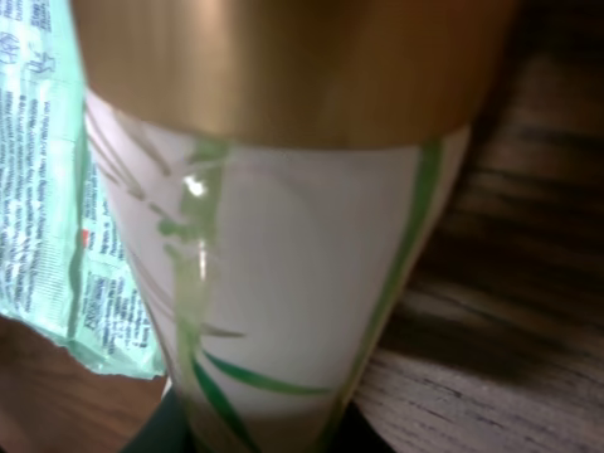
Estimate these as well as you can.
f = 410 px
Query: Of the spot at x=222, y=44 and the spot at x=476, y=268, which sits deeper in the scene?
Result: The spot at x=476, y=268.
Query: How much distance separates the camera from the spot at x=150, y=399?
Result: Around 16.6 centimetres.
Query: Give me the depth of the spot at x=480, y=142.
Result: Around 7.4 centimetres.
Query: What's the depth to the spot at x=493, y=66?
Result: Around 6.8 centimetres.
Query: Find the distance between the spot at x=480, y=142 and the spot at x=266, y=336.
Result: Around 5.0 centimetres.
